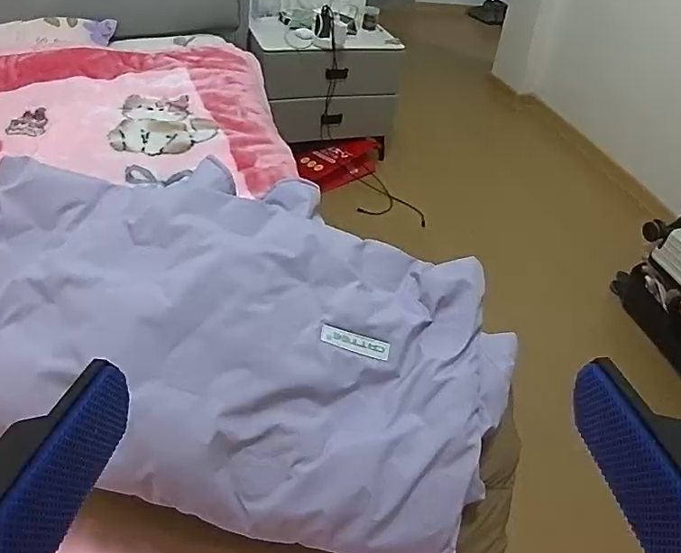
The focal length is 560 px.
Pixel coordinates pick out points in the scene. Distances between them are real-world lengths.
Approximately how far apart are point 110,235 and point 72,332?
0.324 ft

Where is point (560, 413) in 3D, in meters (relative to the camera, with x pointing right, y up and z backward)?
(0.515, -0.333, -1.234)

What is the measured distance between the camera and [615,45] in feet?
6.32

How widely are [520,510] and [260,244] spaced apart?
88.2 cm

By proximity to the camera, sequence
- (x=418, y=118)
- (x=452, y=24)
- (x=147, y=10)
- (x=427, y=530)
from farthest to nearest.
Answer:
(x=452, y=24) > (x=418, y=118) > (x=147, y=10) > (x=427, y=530)

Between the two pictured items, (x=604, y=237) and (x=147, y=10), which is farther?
(x=604, y=237)

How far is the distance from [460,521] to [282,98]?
1.42 meters

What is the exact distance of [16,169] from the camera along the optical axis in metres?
0.50

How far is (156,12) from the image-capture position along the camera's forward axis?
1421 millimetres

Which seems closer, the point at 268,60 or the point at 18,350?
the point at 18,350

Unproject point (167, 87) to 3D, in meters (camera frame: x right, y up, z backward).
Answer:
(-0.386, 0.412, -1.153)

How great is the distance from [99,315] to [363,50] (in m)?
1.40

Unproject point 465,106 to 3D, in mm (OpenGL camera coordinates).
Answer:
(557, 746, -2372)

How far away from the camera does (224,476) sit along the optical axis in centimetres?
38.4

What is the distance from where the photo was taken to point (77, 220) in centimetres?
48.4

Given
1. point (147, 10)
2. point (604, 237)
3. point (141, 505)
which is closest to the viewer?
point (141, 505)

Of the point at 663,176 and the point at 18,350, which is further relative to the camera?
the point at 663,176

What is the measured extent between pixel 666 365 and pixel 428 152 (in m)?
1.14

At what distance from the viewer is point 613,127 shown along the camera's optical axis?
6.713ft

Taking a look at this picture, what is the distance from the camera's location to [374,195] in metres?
1.79

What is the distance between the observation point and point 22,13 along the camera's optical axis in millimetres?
1267

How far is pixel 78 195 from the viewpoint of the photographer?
49.8cm

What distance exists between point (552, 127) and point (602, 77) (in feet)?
1.21
